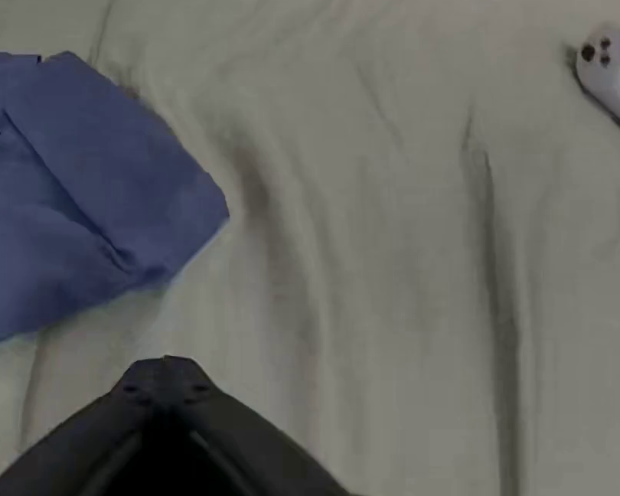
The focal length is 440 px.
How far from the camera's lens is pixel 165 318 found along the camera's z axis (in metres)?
0.197

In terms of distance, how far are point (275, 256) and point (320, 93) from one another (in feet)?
0.436

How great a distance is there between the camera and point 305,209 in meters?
0.234

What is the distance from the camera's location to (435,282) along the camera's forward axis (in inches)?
8.40

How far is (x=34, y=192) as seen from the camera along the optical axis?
21.3 centimetres

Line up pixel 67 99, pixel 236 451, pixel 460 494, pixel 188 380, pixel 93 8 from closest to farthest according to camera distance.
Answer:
pixel 236 451 < pixel 188 380 < pixel 460 494 < pixel 67 99 < pixel 93 8

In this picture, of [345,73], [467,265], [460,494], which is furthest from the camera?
[345,73]

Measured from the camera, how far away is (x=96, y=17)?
367 millimetres

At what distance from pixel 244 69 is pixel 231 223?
0.465 feet

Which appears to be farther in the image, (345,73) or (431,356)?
(345,73)

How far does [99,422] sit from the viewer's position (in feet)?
0.251

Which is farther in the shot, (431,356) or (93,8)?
(93,8)

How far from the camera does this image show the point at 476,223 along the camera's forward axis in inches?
9.13

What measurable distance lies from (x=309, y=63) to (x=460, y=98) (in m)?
0.113

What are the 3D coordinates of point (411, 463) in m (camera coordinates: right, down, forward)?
(0.047, 0.087, 0.168)

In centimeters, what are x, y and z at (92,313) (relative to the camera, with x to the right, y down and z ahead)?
(-10.5, 3.5, 19.6)

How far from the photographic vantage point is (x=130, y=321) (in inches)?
7.66

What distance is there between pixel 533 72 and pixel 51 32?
45.9 cm

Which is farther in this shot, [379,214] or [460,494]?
[379,214]

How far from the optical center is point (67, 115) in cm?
24.2

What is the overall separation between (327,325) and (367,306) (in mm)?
21

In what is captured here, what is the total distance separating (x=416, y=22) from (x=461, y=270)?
0.783ft

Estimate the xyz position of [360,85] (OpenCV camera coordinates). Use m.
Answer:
(0.040, -0.111, 0.294)
